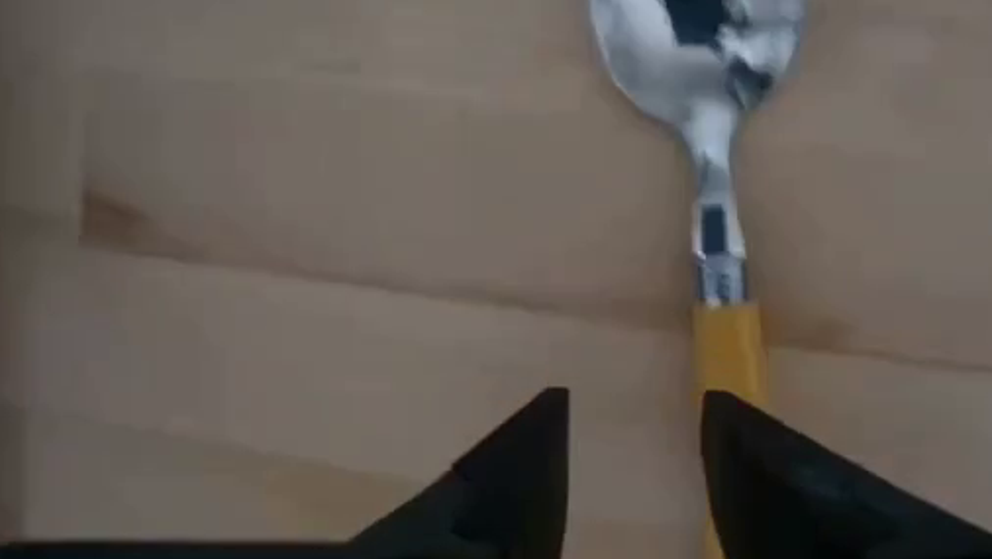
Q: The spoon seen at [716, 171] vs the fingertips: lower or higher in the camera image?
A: Higher
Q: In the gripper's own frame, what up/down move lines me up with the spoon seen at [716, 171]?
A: 3.8 cm up
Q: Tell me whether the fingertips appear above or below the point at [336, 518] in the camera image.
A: Above
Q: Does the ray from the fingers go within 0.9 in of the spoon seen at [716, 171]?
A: No
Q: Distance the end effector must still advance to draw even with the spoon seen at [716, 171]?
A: 3.9 cm
